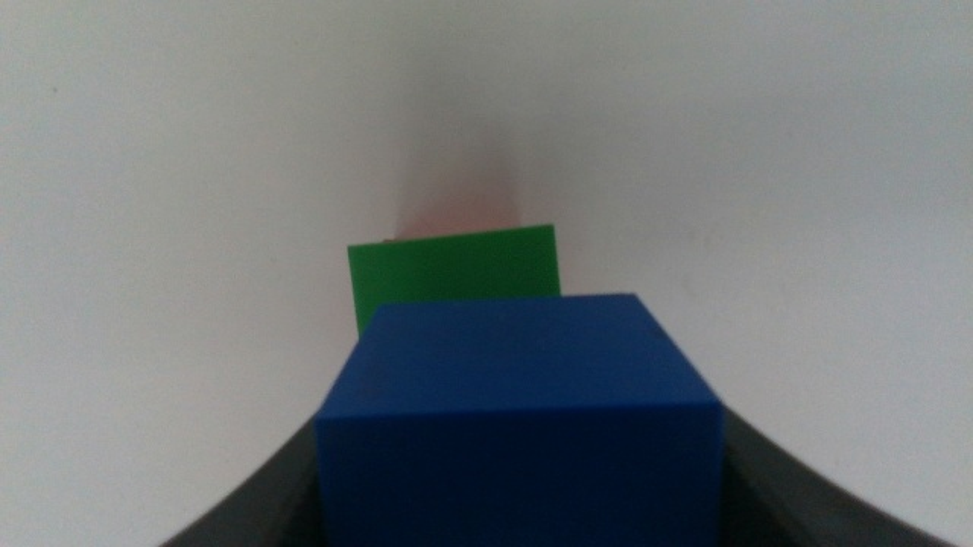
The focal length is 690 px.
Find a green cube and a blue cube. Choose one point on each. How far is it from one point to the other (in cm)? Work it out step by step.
Green cube: at (484, 265), depth ≈ 17.6 cm
Blue cube: at (519, 420), depth ≈ 9.6 cm
Gap in the image plane ≈ 2.4 cm
Depth gap = 17.6 − 9.6 = 8.0 cm
Total distance = √(gap in the image plane² + depth gap²) = √(2.4² + 8.0²) = 8.4 cm
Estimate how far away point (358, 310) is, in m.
0.18
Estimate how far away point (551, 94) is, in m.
0.26
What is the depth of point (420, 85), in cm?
25.5
